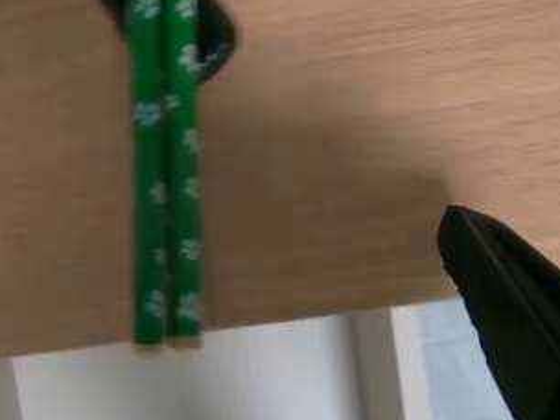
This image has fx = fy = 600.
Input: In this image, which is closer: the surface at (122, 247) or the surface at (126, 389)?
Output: The surface at (122, 247)
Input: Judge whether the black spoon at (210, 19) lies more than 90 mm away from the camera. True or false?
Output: True
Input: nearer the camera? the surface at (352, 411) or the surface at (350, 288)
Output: The surface at (350, 288)
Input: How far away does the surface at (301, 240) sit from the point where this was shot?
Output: 151 mm
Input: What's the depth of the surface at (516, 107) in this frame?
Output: 156 mm
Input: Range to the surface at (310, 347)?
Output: 529 mm
